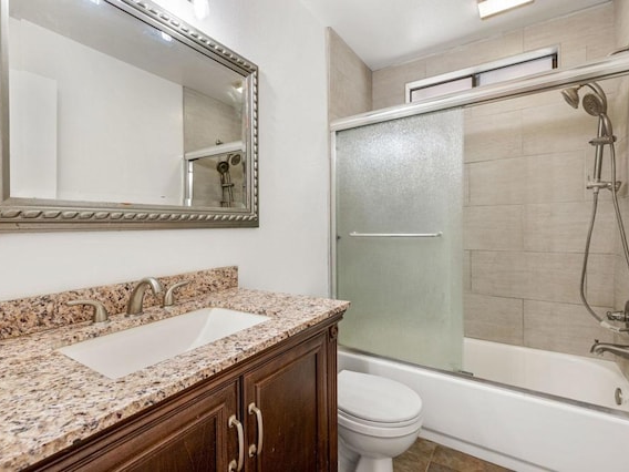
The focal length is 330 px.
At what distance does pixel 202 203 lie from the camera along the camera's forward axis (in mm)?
1332

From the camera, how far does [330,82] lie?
7.30 feet

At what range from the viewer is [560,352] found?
7.25ft

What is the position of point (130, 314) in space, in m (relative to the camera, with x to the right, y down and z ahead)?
(-0.57, 0.24, 1.01)

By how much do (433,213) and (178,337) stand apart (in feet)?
4.91

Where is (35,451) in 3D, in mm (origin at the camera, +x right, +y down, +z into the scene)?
(-352, 272, 409)

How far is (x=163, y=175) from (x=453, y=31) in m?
2.23

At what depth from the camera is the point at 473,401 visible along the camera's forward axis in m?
1.75

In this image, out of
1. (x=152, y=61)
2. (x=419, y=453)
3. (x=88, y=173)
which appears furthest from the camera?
(x=419, y=453)

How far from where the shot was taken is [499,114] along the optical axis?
2385 millimetres

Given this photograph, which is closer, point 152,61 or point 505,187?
point 152,61

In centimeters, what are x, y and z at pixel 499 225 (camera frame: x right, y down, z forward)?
(130, -7, 240)

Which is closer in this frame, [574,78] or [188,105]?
[188,105]

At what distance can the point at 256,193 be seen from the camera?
157 centimetres

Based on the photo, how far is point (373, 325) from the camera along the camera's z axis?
7.04 feet

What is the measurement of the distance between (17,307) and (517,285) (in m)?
2.66

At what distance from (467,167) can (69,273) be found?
2.48m

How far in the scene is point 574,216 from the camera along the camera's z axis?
2179 millimetres

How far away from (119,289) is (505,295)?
240cm

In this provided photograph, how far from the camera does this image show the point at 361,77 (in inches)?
106

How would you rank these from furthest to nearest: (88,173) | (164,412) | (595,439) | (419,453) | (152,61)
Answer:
1. (419,453)
2. (595,439)
3. (152,61)
4. (88,173)
5. (164,412)

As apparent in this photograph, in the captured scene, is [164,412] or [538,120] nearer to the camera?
[164,412]

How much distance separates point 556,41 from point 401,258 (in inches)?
68.7
